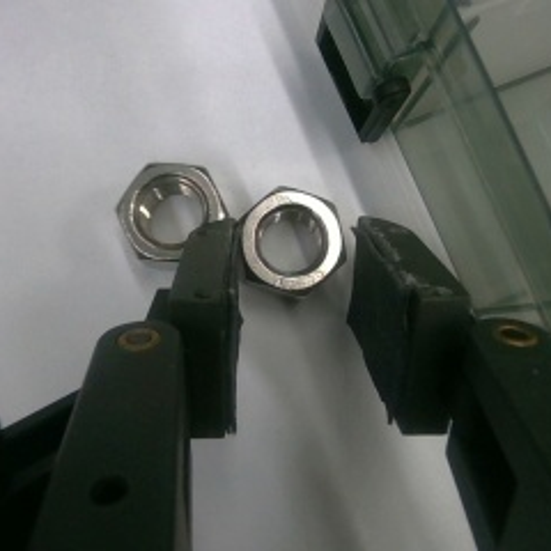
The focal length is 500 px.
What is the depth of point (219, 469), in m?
0.106
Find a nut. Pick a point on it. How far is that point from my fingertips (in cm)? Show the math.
Where the fingertips would meet: at (300, 304), depth ≈ 11.2 cm
Nut: at (288, 203), depth ≈ 9.4 cm
Ahead = object depth - fingertip depth = 9.4 - 11.2 = -1.8 cm
Right of the fingertips ≈ -0.4 cm
Down from the fingertips ≈ -2.0 cm
Straight-line distance = sqrt(ahead^2 + right^2 + down^2) = sqrt((-1.8)^2 + (-0.4)^2 + (-2.0)^2) = 2.7 cm
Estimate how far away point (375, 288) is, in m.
0.086
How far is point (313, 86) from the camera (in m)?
0.117
